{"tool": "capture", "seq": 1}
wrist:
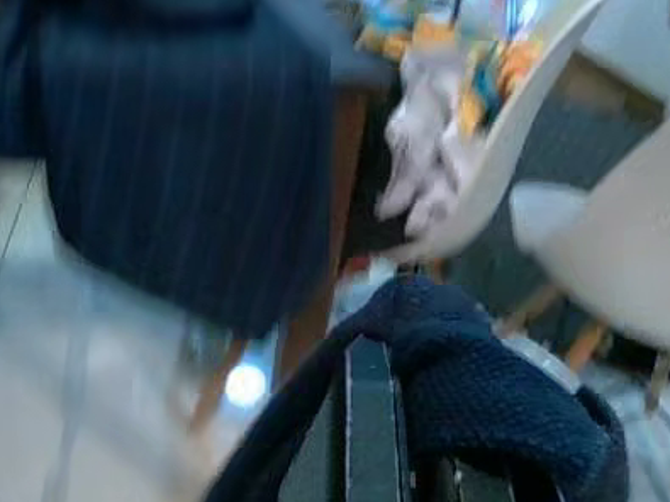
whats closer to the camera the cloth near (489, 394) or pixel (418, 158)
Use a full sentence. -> Between the cloth near (489, 394) and pixel (418, 158), the lens is nearest to the cloth near (489, 394).
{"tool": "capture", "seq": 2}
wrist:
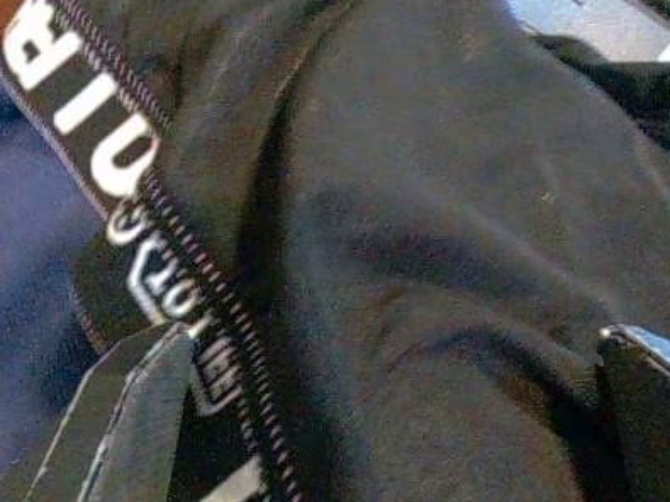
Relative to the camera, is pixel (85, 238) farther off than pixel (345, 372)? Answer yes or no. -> yes
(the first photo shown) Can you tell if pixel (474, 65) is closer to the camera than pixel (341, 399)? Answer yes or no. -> no
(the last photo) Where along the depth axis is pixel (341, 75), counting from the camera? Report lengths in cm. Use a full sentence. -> Pixel (341, 75) sits 12.8 centimetres from the camera.
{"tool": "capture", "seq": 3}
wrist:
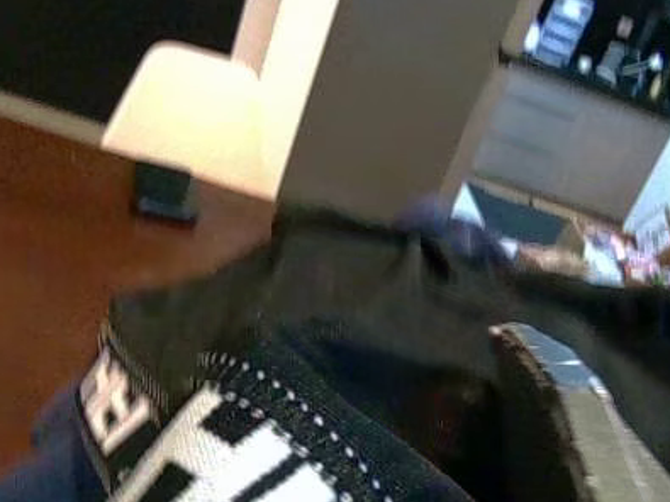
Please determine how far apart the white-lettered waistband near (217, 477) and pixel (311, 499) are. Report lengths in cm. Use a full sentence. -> The segment joining the white-lettered waistband near (217, 477) and pixel (311, 499) has a length of 1.1 centimetres.
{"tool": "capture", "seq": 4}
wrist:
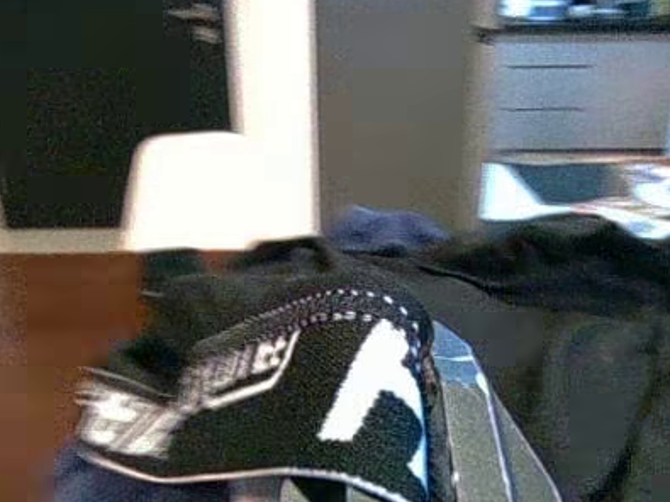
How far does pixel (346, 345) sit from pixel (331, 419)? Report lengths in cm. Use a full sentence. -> The 3D distance between pixel (331, 419) and pixel (346, 345) comes to 1.3 centimetres.
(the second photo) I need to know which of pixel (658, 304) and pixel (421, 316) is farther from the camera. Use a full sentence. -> Between pixel (658, 304) and pixel (421, 316), the greater distance from the camera belongs to pixel (658, 304).
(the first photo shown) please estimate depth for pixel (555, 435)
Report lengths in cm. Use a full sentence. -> The depth at pixel (555, 435) is 7.7 centimetres.
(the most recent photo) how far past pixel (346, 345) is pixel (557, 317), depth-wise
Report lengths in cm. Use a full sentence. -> From the viewpoint, pixel (557, 317) is farther than pixel (346, 345) by approximately 14.8 centimetres.
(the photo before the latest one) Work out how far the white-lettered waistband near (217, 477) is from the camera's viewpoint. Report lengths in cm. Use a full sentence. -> The estimated depth of the white-lettered waistband near (217, 477) from the camera is 7.9 centimetres.
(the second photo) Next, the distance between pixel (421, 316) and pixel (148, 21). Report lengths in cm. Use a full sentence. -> Pixel (421, 316) and pixel (148, 21) are 10.5 centimetres apart.
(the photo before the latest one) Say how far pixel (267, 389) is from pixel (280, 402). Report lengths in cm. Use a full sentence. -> The straight-line distance between pixel (267, 389) and pixel (280, 402) is 0.3 centimetres.
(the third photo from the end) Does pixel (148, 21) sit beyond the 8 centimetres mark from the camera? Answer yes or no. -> yes
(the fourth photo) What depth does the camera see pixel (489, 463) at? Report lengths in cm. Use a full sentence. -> The distance between the camera and pixel (489, 463) comes out to 7.4 centimetres.
